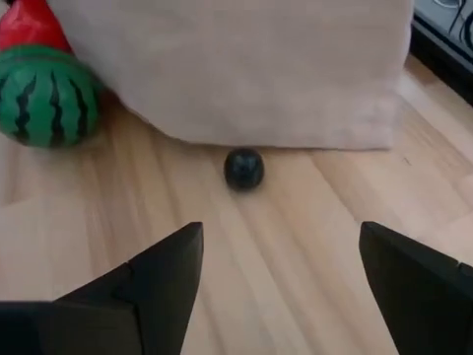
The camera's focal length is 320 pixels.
In this photo, the way the red fruit at pixel (31, 25) must go, left or right, to reach the small dark ball at pixel (243, 169) is right.
Carrying the striped green melon at pixel (37, 95) to the small dark ball at pixel (243, 169) means a horizontal move to the right in the frame.
